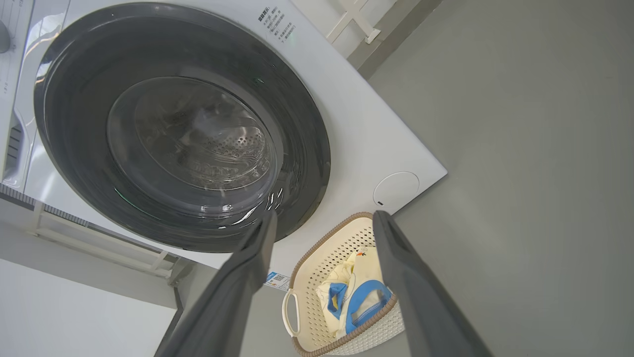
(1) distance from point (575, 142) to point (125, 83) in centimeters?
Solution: ~72.0 cm
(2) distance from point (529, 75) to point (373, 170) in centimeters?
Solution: ~41.2 cm
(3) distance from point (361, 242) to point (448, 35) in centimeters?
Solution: ~77.8 cm
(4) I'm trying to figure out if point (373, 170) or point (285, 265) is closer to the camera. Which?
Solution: point (373, 170)
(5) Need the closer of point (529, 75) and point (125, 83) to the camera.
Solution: point (125, 83)
